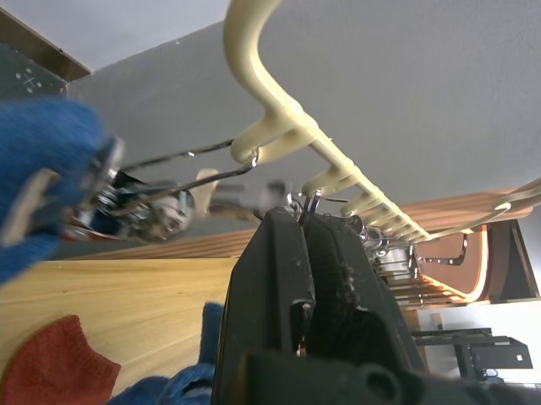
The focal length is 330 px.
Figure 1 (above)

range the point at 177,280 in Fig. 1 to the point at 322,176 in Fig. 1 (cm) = 31.7
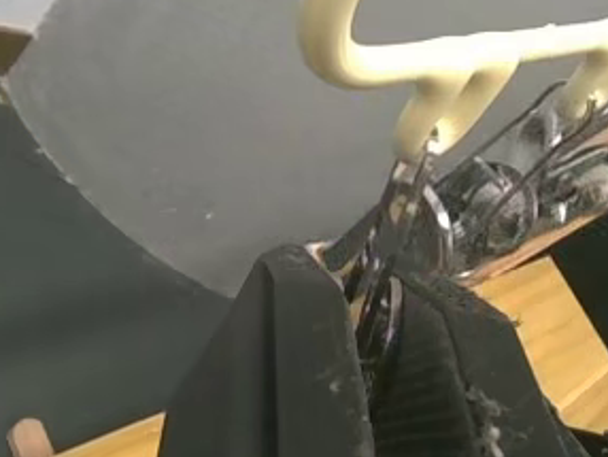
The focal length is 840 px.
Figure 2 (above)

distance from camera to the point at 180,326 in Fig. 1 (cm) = 38.0
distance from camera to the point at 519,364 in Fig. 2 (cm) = 7.5
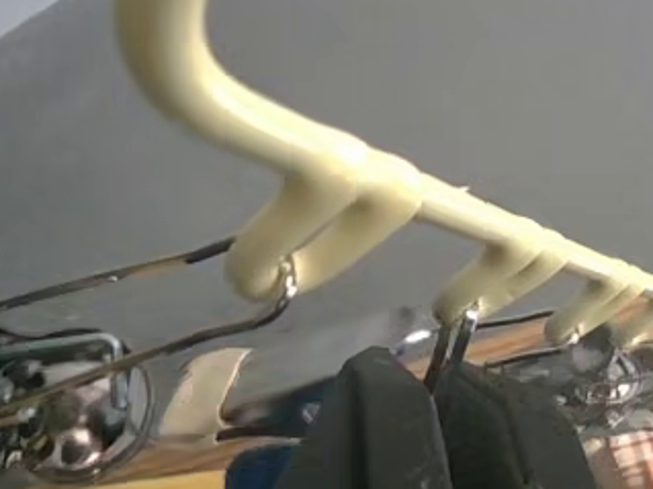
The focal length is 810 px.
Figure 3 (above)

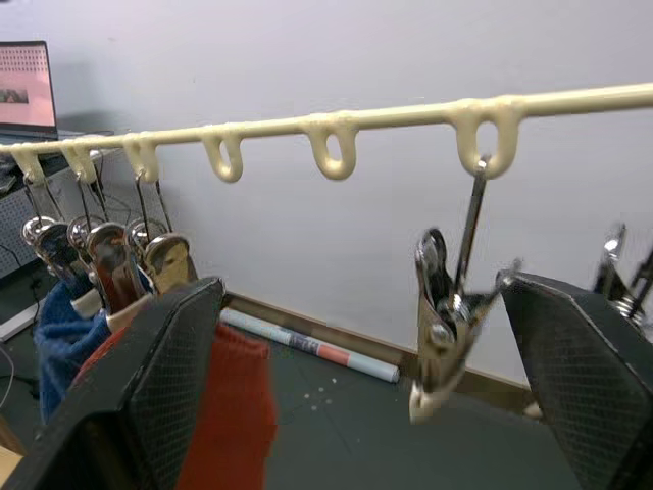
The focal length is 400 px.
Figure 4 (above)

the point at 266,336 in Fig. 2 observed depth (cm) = 7.4
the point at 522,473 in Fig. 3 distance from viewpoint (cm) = 6.9
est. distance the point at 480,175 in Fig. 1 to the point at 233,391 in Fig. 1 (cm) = 49.8
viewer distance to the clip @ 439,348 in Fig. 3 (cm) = 10.2
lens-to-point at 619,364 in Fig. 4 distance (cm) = 6.4
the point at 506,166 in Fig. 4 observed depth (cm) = 11.3
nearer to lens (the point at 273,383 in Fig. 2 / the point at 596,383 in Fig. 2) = point at 273,383 in Fig. 2
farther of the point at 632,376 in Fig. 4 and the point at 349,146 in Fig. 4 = point at 349,146 in Fig. 4
